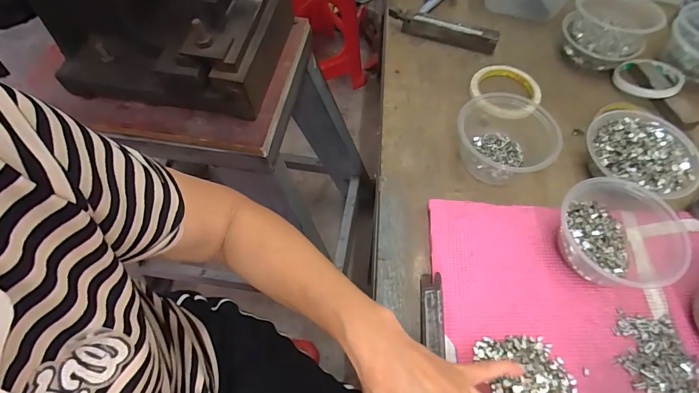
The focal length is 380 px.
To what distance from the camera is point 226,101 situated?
0.532m

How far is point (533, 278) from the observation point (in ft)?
1.280

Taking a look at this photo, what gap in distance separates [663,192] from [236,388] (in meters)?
0.588

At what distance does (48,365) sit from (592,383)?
41.9 centimetres

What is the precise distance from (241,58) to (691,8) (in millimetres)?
639

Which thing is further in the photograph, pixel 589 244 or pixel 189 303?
pixel 189 303

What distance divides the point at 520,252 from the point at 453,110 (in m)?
0.219

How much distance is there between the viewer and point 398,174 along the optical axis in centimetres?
46.7

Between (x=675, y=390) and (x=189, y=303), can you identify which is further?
(x=189, y=303)

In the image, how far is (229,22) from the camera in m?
0.529

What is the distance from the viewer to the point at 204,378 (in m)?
0.427

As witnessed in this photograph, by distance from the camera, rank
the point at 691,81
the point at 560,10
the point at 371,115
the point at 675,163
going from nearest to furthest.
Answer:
1. the point at 675,163
2. the point at 691,81
3. the point at 560,10
4. the point at 371,115

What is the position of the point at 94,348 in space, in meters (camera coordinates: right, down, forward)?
(-0.160, 0.096, 0.243)

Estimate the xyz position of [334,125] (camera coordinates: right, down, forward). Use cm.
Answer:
(-3.3, -16.4, 87.2)

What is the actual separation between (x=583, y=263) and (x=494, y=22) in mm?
407

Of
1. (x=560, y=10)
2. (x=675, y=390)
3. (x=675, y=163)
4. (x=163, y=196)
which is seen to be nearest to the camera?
(x=163, y=196)

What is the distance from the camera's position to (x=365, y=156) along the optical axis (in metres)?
1.359

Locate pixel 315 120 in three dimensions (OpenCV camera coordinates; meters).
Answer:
(-0.075, -0.171, 0.846)

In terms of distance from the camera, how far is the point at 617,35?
517mm

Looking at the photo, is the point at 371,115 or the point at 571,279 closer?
the point at 571,279

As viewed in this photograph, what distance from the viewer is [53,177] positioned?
20.6 centimetres

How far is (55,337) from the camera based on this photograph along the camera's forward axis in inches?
8.74

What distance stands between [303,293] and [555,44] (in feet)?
1.800
